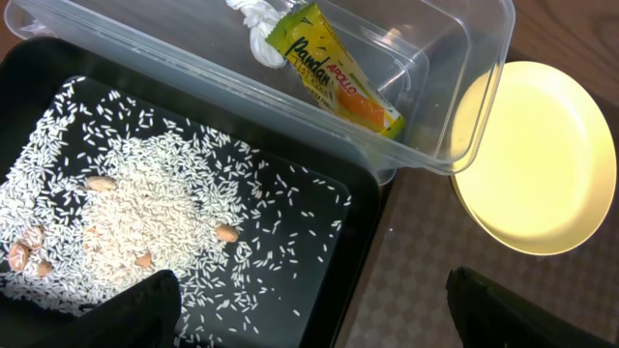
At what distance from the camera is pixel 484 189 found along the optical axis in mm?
299

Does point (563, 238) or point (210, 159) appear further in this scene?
point (563, 238)

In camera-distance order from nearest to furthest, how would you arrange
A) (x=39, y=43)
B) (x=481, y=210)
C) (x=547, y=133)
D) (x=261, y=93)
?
(x=261, y=93) → (x=39, y=43) → (x=481, y=210) → (x=547, y=133)

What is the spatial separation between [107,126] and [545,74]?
410 millimetres

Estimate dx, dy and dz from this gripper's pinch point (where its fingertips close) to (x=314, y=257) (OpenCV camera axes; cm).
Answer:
(0.4, 3.7, 17.0)

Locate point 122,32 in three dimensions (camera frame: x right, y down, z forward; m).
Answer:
(-0.096, -0.072, 0.159)

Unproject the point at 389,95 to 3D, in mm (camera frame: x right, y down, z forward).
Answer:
(73, -73, 292)

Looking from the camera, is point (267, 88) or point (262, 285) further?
point (262, 285)

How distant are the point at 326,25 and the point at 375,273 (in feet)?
0.670

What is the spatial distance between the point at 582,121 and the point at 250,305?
1.234ft

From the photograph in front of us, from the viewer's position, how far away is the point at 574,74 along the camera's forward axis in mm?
345

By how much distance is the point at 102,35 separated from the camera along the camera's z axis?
6.80 inches

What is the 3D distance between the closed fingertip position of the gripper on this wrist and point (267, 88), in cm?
10.9

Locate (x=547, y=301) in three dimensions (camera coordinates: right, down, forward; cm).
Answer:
(23.4, 12.6, 30.7)

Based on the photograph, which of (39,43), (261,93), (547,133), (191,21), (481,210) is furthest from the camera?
(547,133)

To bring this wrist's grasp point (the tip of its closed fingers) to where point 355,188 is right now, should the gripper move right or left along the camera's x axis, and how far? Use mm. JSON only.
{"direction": "right", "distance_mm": 39}

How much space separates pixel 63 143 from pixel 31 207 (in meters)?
0.051

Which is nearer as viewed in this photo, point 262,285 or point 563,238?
point 262,285

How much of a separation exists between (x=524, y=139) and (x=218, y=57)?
307mm

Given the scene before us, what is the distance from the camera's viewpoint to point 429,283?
28.4 centimetres

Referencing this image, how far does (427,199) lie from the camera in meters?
0.291

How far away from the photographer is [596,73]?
1.149 ft

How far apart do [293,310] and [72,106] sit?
23.7 centimetres

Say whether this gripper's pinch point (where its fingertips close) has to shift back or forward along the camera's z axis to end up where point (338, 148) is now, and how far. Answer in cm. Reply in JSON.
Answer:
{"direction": "forward", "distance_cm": 13.0}

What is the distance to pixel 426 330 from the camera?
0.915 feet

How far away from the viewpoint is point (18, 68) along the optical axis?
207 millimetres

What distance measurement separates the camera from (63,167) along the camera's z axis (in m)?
0.235
